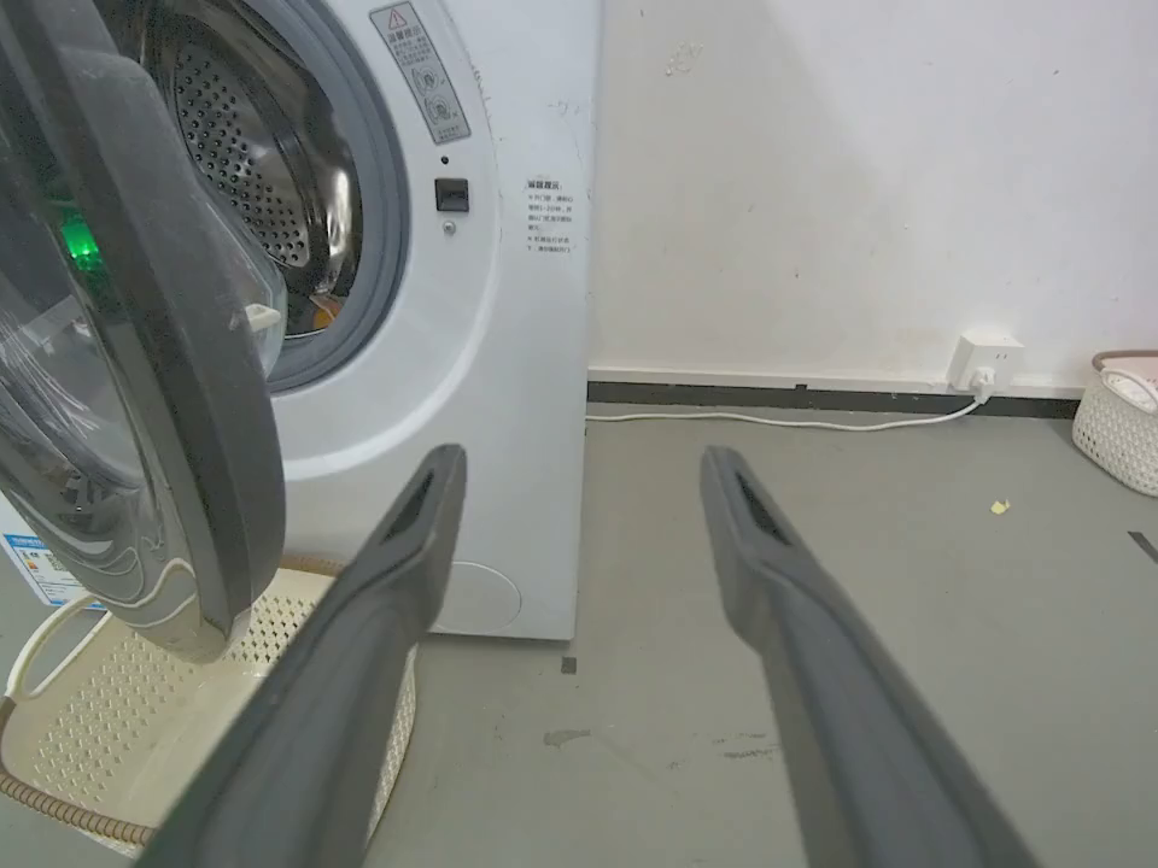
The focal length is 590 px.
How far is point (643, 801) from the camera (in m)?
0.53
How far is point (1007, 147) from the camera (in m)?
0.82
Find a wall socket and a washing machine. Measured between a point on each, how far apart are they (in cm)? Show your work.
Wall socket: at (984, 347), depth: about 97.0 cm
Washing machine: at (352, 315), depth: about 44.9 cm
Gap in the image plane: about 86.7 cm
Depth gap = 97.0 - 44.9 = 52.1 cm
Straight-line distance = sqrt(gap in the image plane^2 + depth gap^2) = sqrt(86.7^2 + 52.1^2) = 101.1 cm
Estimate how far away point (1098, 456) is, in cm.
93.6
